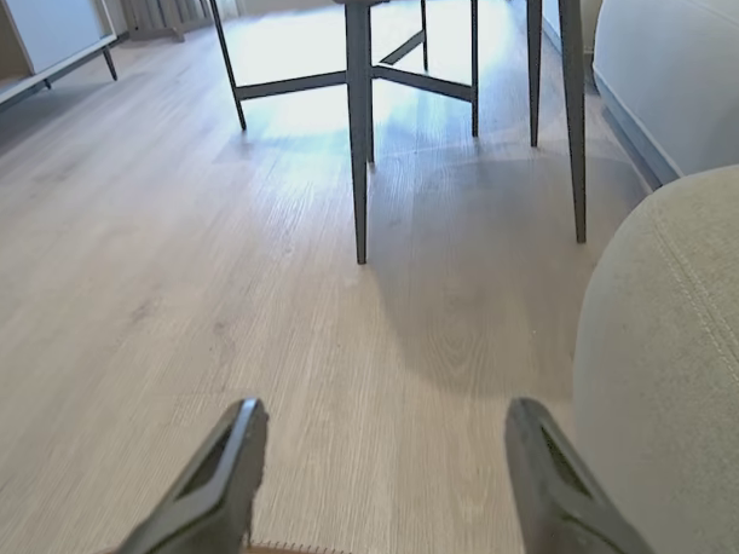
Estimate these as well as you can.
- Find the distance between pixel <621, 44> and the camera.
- 129.8 cm
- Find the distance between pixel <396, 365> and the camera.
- 82.4 cm
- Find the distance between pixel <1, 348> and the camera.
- 101.9 cm
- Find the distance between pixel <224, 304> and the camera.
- 103.4 cm
